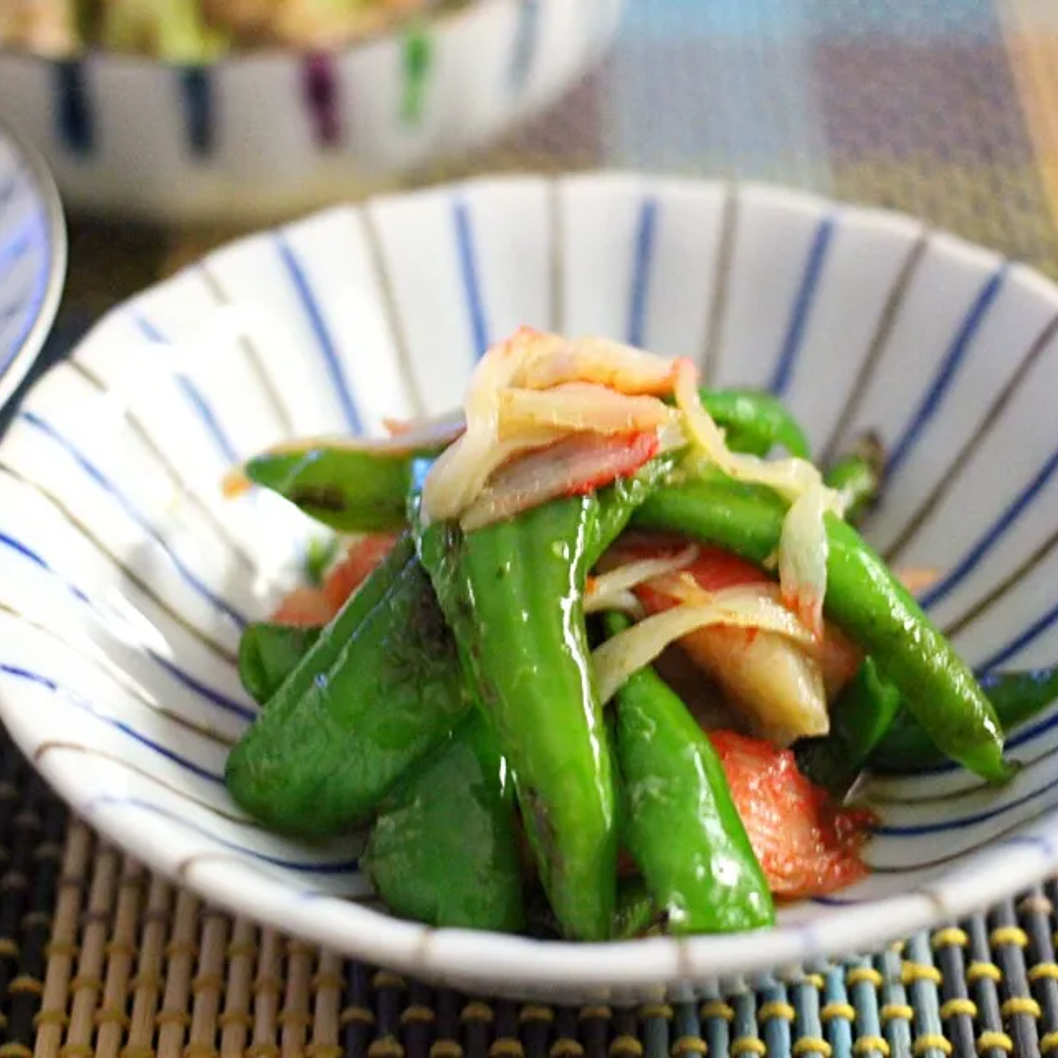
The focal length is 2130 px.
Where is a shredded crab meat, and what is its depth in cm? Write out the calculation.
Position in the image: (526, 430)
Endpoints: (427, 476), (671, 361)
Apparent span = √((671 - 427)² + (476 - 361)²) = 270 px
True span ≈ 3.1 cm
Distance = focal length · true span / apparent span = 2130 · 3.1 / 270 = 24.5 cm
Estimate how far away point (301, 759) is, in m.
0.23
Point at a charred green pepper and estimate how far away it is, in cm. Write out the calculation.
Position in the image: (543, 676)
Endpoints: (519, 514), (579, 938)
Apparent span = √((579 - 519)² + (938 - 514)²) = 428 px
True span ≈ 4.5 cm
Distance = focal length · true span / apparent span = 2130 · 4.5 / 428 = 22.4 cm
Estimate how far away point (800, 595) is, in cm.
23.6
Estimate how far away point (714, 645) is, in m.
0.24
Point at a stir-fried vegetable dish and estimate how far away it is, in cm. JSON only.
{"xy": [597, 653], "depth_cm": 23.6}
